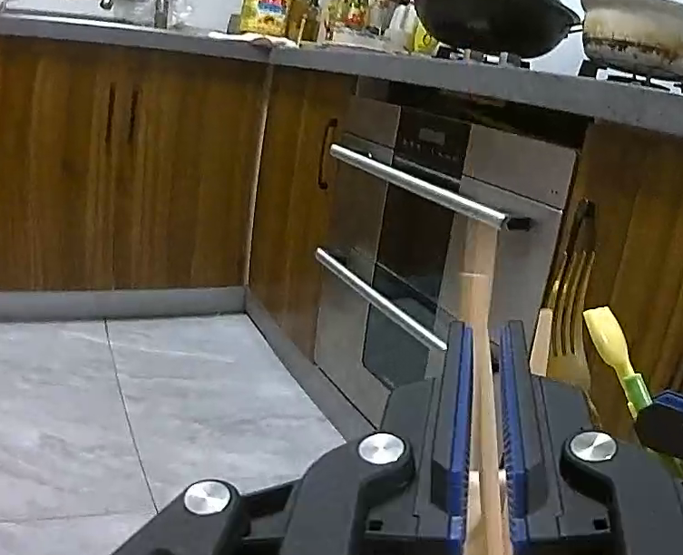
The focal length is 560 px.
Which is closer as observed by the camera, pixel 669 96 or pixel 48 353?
pixel 669 96

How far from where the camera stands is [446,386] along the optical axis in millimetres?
99

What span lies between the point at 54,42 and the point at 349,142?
804 millimetres

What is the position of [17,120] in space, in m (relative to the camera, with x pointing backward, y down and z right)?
(-1.191, -0.345, -0.834)

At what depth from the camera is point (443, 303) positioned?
2.792 ft

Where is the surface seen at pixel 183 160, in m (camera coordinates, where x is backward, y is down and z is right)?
(-1.446, -0.299, -0.435)

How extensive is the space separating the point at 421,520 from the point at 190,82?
4.792ft

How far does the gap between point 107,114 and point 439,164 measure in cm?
91.8

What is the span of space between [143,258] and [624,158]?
4.215 ft

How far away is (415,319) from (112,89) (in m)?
0.96

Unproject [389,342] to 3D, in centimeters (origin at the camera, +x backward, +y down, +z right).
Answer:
(-99.2, 11.5, 8.3)

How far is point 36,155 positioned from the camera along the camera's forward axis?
124.8 cm

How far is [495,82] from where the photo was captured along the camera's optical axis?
67.7 centimetres

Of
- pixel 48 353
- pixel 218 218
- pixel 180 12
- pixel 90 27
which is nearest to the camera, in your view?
pixel 90 27

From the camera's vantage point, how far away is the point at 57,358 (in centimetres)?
128.2

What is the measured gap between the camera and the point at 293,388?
1.38 m

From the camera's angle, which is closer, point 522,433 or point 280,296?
point 522,433

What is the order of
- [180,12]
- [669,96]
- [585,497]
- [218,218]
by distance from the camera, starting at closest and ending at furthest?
[585,497] < [669,96] < [218,218] < [180,12]

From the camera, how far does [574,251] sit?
2.006 ft

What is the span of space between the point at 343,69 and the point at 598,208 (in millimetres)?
653

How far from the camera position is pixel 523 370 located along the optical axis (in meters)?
0.10

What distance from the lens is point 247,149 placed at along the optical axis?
1.52 m

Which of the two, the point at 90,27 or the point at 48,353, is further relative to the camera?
the point at 48,353
